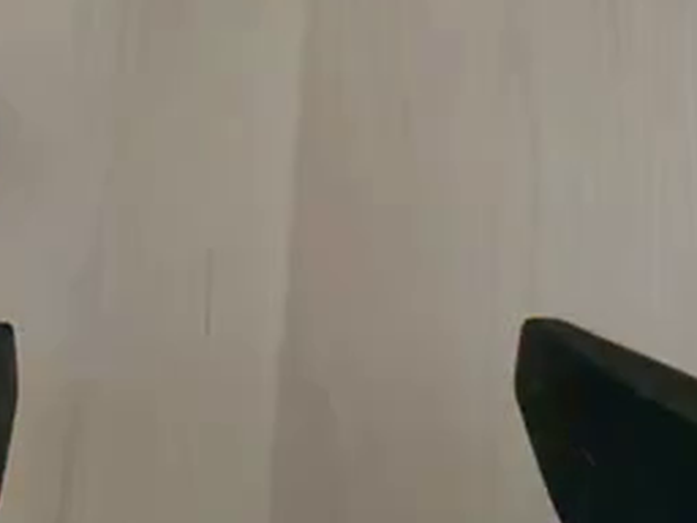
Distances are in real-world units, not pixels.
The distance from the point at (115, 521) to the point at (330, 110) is 110 mm.
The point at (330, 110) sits 215 mm from the camera.
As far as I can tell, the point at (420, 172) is 212 mm from the camera.
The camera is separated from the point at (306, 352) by 207 mm.
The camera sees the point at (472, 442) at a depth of 203 mm.
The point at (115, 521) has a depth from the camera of 203 mm.
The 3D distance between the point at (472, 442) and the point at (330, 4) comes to 109 mm.
